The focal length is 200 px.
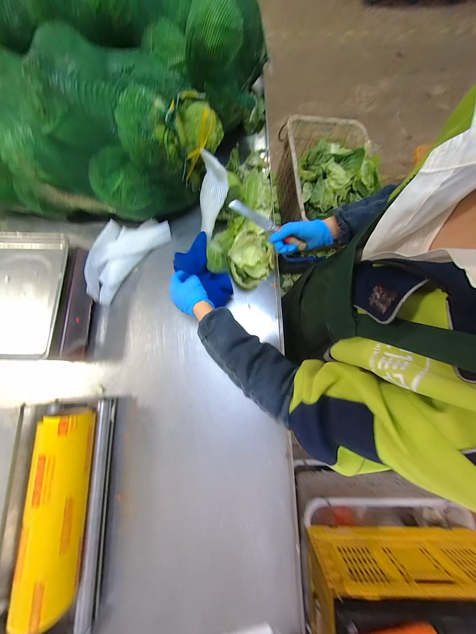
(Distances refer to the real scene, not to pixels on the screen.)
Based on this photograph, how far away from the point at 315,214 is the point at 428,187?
3.192 feet

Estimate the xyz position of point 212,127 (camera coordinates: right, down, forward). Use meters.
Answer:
(-0.067, -0.496, 0.533)

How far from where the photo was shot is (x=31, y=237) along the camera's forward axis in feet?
1.794

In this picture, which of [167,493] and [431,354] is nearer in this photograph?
[431,354]

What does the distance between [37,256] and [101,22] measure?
57.4 centimetres

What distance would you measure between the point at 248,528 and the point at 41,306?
0.786 metres

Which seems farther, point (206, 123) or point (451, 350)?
point (206, 123)

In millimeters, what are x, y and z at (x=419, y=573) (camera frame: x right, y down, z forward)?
(530, 751, 597)

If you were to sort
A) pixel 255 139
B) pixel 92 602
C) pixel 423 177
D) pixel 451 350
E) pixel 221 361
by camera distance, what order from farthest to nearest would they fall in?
pixel 255 139 → pixel 92 602 → pixel 221 361 → pixel 423 177 → pixel 451 350

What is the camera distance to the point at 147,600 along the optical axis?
0.487 metres

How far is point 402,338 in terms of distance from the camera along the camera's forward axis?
0.615 feet

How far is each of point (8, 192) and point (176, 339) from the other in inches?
25.78

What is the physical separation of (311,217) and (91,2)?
0.942 metres

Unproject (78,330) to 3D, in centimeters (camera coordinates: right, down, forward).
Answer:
(-44.9, 3.7, 57.5)

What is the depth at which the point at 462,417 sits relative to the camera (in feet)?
0.451

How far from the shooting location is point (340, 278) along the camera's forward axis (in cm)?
39.2

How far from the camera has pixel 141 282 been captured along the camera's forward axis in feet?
2.044

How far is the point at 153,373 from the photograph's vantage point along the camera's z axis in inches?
23.26

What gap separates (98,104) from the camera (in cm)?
40.6

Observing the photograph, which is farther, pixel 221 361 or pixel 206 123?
pixel 206 123

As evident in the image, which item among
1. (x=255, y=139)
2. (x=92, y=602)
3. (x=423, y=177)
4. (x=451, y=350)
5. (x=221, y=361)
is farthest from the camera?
(x=255, y=139)

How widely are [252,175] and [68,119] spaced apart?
0.500m

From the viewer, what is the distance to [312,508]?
2.470 feet
